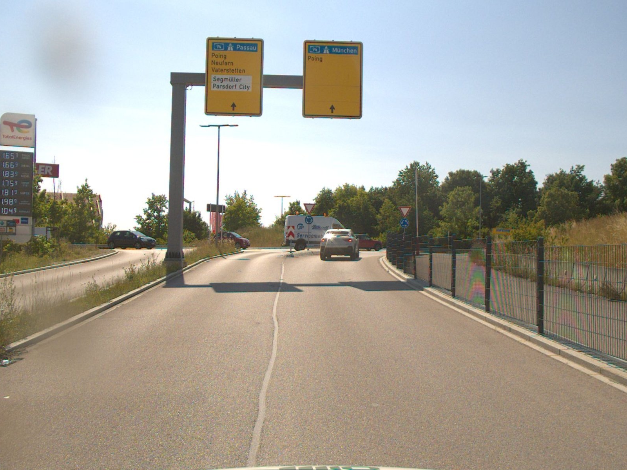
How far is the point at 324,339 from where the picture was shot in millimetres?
9177

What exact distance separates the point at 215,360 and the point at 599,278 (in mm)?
13514

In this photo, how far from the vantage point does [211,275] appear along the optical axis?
22037 millimetres

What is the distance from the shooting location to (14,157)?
26.8 m

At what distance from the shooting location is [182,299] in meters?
14.7

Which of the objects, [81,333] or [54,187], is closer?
[81,333]

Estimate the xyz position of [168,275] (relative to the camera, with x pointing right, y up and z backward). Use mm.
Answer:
(-4824, -1287, -20985)

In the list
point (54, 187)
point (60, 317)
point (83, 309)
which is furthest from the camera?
point (54, 187)

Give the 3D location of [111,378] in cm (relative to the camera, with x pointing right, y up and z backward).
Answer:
(-217, -147, -674)

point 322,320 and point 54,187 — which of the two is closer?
point 322,320

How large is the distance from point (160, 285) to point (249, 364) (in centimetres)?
1160

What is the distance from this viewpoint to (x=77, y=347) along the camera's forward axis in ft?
28.1

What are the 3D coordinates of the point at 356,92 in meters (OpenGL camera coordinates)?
(1.73, 5.47, -25.52)

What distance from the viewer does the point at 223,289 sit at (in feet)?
55.6

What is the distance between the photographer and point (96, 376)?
22.4 ft

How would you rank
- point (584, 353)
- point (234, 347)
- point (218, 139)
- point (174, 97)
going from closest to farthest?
1. point (584, 353)
2. point (234, 347)
3. point (174, 97)
4. point (218, 139)

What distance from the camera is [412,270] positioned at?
2020 cm

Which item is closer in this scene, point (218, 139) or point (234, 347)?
point (234, 347)

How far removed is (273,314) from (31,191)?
19.3 meters

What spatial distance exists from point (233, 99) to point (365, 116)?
17.4ft

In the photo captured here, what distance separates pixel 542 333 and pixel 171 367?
17.6 feet

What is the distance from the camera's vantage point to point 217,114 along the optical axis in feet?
82.8

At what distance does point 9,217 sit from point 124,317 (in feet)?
58.5
